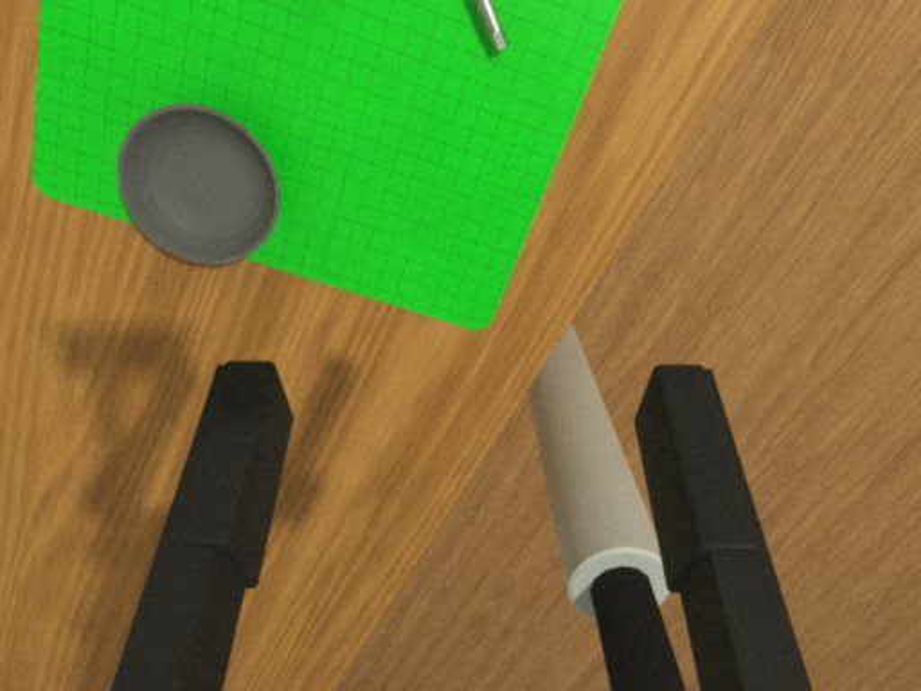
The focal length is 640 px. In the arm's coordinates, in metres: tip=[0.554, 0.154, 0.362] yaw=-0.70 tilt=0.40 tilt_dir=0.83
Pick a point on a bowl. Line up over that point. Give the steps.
Bowl: at (198, 184)
Spot straight below the gripper: (456, 159)
Offset right in the image ≈ -0.165 m
Offset up in the image ≈ -0.016 m
Image right, in the arm's axes = (cos(yaw), sin(yaw)) = (cos(-0.70), sin(-0.70)) = (0.765, -0.644)
Image up, in the arm's axes = (-sin(yaw), cos(yaw)) = (0.644, 0.765)
Move = offset right × image right + offset up × image up = -0.165 × (0.765, -0.644) + (-0.016) × (0.644, 0.765) = (-0.137, 0.094) m
New position = tip + move = (0.554, 0.154) + (-0.137, 0.094) = (0.417, 0.248) m
Distance to move = √((-0.137)² + 0.094²) = 0.166 m
Lined up already (within 0.02 m)? 0.166 ≥ 0.02, so no
